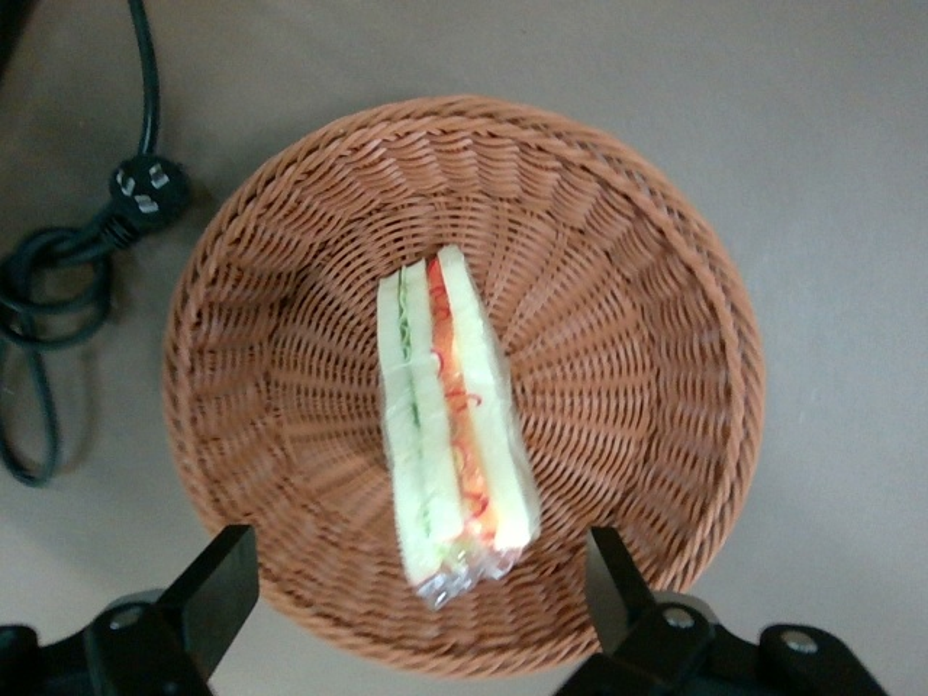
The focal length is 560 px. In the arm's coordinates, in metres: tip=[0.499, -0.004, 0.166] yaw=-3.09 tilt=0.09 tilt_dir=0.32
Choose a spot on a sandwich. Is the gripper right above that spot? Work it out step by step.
Sandwich: pixel (448, 429)
Where the gripper would land: (446, 467)
Error right in the picture ≈ 0.000 m
Error up in the picture ≈ 0.011 m
Picture right, in the arm's axes = (cos(yaw), sin(yaw)) = (cos(-3.09), sin(-3.09)) = (-0.999, -0.052)
Picture up, in the arm's axes = (-sin(yaw), cos(yaw)) = (0.052, -0.999)
Move = error right * picture right + error up * picture up = 0.000 * (-0.999, -0.052) + 0.011 * (0.052, -0.999) = (0.001, -0.011) m
Goal = tip + move = (0.499, -0.004) + (0.001, -0.011) = (0.500, -0.015) m
Distance to move = sqrt(0.001^2 + (-0.011)^2) = 0.011 m
Lined up (within 0.02 m)? 0.011 < 0.02, so yes
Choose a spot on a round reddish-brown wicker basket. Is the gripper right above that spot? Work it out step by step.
Round reddish-brown wicker basket: pixel (637, 290)
Where the gripper would land: (446, 467)
Error right in the picture ≈ 0.088 m
Error up in the picture ≈ 0.060 m
Picture right, in the arm's axes = (cos(yaw), sin(yaw)) = (cos(-3.09), sin(-3.09)) = (-0.999, -0.052)
Picture up, in the arm's axes = (-sin(yaw), cos(yaw)) = (0.052, -0.999)
Move = error right * picture right + error up * picture up = 0.088 * (-0.999, -0.052) + 0.060 * (0.052, -0.999) = (-0.085, -0.065) m
Goal = tip + move = (0.499, -0.004) + (-0.085, -0.065) = (0.414, -0.069) m
Distance to move = sqrt((-0.085)^2 + (-0.065)^2) = 0.107 m
Lined up (within 0.02 m)? 0.107 >= 0.02, so no
